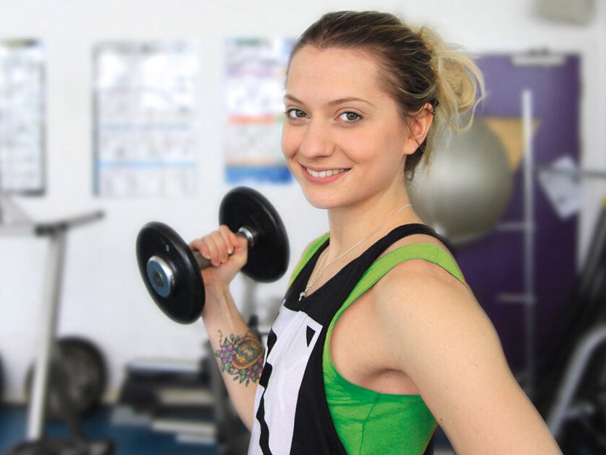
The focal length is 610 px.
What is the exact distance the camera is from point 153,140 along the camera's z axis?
266cm

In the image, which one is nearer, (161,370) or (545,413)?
(545,413)

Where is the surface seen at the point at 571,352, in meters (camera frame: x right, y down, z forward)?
(0.92, 0.43, 2.08)

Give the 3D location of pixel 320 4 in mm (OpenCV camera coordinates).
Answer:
(73, -944, 2570)

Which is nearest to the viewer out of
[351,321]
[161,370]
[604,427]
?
[351,321]

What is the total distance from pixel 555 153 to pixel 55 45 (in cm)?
219

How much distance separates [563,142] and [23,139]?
2.33 meters

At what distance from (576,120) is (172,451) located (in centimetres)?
207

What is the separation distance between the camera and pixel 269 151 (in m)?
2.62

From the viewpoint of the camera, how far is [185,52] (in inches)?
103

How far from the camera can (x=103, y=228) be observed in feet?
8.82

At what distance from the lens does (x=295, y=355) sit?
681mm

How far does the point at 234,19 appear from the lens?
2.59 meters

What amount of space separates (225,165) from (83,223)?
0.75 metres

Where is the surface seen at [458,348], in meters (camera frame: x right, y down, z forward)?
(0.13, 0.10, 0.52)

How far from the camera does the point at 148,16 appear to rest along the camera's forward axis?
8.59 ft

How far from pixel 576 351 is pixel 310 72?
158 centimetres

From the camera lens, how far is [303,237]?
8.55ft

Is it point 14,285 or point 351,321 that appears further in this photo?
point 14,285

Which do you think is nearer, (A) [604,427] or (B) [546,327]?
(A) [604,427]

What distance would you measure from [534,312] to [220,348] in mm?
1980

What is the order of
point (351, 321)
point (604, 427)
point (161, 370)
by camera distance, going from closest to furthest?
point (351, 321) < point (604, 427) < point (161, 370)

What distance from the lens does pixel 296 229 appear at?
261cm
